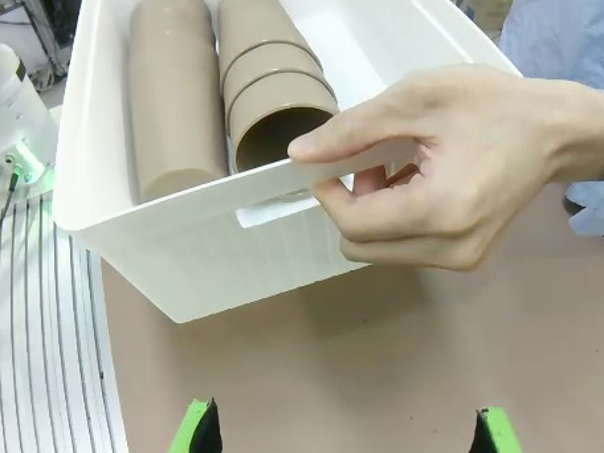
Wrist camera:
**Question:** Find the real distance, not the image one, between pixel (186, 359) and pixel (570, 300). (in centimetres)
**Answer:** About 42.7 cm.

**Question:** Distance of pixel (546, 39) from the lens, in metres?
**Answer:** I'd estimate 0.497 m.

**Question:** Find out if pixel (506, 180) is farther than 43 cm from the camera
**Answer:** No

